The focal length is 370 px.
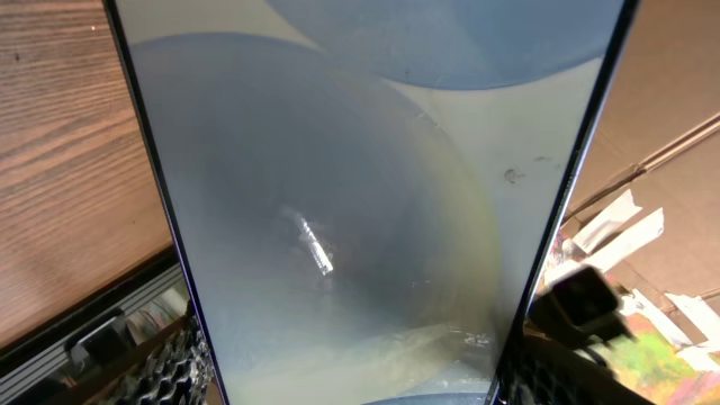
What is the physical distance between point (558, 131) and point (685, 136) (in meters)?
0.854

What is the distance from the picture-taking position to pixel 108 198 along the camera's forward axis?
9.04 inches

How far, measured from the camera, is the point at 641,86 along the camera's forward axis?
0.678 metres

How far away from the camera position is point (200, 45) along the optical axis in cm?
5.7

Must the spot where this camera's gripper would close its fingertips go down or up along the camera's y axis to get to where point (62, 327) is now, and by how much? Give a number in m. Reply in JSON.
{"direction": "down", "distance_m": 0.066}

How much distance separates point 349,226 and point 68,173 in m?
0.192

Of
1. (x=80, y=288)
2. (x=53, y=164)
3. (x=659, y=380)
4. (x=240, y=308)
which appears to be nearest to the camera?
(x=240, y=308)

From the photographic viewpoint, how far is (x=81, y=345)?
0.301m

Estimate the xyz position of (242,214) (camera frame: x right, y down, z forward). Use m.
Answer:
(-0.023, 0.002, 0.071)

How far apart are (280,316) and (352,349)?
0.75 inches

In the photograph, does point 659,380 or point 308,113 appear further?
point 659,380

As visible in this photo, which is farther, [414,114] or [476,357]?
[476,357]

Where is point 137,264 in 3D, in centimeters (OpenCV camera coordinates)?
(-20.5, 5.7, 33.3)

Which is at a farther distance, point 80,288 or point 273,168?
point 80,288

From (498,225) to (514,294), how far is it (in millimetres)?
17

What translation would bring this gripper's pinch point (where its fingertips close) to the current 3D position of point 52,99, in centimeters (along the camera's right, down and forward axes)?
(-12.9, -7.7, 5.7)

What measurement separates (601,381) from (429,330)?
0.032m

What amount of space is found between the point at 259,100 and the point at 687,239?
0.997m

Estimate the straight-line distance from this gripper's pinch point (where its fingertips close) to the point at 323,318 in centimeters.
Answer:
1.7

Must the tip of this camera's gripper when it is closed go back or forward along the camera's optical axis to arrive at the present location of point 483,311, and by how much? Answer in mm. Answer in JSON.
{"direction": "back", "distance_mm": 17}

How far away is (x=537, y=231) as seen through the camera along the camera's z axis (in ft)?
0.226

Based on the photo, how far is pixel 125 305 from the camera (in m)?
0.323

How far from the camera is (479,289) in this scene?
7.6 cm

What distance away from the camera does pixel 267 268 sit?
76mm

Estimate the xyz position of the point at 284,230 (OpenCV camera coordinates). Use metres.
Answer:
(-0.015, 0.005, 0.072)

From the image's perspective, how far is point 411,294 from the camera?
0.254 ft

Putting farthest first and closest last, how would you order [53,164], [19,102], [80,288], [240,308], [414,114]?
[80,288]
[53,164]
[19,102]
[240,308]
[414,114]
